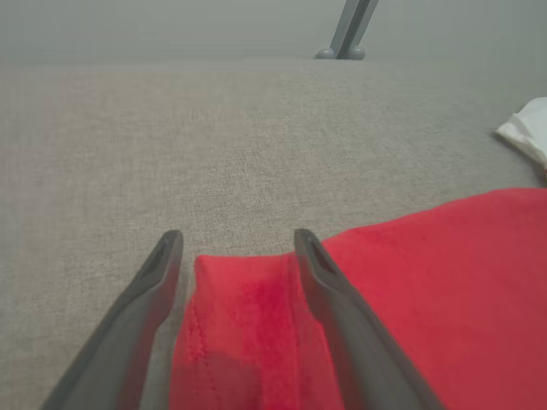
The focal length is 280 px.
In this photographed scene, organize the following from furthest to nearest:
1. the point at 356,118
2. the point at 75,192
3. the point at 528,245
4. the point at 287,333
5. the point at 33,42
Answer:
the point at 33,42
the point at 356,118
the point at 528,245
the point at 75,192
the point at 287,333

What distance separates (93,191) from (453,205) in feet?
0.665

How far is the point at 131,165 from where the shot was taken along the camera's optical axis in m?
0.152

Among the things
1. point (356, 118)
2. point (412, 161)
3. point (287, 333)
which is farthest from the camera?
point (356, 118)

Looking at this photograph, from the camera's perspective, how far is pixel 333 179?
0.560 feet

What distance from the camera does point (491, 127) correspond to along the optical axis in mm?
243

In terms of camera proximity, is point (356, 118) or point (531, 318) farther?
point (356, 118)

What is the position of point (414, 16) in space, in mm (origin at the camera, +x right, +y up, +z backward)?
(280, 377, -584)

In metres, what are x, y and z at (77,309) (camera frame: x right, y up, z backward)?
(-0.080, -0.043, -0.103)

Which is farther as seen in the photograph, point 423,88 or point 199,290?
point 423,88

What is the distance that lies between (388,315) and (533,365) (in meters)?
0.066

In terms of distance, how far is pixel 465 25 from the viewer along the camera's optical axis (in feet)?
2.082

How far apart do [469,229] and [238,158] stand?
0.137 meters

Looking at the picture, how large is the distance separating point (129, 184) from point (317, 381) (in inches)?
5.06

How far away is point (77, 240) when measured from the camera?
4.70 inches

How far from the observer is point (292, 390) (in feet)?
0.328

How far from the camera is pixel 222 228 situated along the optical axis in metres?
0.138

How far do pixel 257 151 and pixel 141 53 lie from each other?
41.4 centimetres

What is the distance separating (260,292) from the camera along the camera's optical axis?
0.389ft

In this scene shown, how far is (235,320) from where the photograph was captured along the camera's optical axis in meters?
0.110

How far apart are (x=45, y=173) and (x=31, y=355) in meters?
0.095

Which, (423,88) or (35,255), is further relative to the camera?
(423,88)

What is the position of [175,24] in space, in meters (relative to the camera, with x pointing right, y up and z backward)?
(-0.158, 0.293, -0.439)
